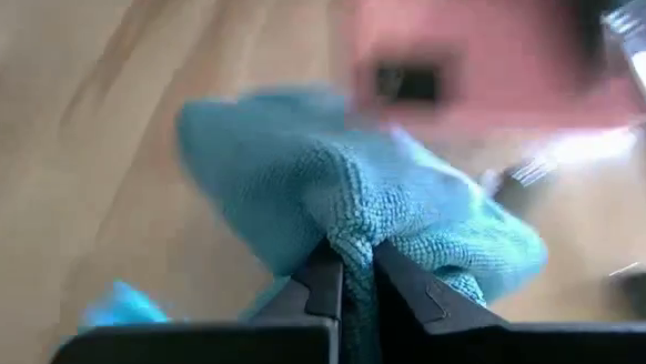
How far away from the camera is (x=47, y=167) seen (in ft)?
0.654

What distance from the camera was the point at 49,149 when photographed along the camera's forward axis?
0.670ft

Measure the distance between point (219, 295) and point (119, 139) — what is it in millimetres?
115

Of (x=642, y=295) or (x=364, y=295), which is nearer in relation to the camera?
(x=364, y=295)

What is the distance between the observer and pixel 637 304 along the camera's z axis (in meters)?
0.294

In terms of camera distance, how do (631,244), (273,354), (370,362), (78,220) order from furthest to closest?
(631,244)
(78,220)
(370,362)
(273,354)

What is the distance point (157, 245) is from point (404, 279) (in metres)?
0.169

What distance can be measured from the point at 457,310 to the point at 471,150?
1.023 feet

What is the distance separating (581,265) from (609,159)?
0.627 feet

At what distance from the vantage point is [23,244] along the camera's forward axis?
0.178 m

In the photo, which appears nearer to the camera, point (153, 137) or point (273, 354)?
point (273, 354)

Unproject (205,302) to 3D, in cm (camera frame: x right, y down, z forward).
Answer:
(-6.4, 6.6, 19.6)

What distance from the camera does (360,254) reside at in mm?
86

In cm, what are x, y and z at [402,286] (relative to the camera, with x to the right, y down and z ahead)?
(1.6, 2.1, 7.0)

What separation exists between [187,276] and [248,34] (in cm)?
20.7

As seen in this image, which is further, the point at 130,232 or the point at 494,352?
the point at 130,232

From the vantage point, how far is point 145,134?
9.04 inches

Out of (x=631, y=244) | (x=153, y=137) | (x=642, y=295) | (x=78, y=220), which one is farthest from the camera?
(x=631, y=244)

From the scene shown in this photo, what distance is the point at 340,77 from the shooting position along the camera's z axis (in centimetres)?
32.3

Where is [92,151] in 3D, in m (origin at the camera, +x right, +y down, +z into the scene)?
(-0.136, -0.018, 0.212)

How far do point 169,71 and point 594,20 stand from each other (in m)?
0.255

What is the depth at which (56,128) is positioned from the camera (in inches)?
8.32

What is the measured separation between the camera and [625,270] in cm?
34.6
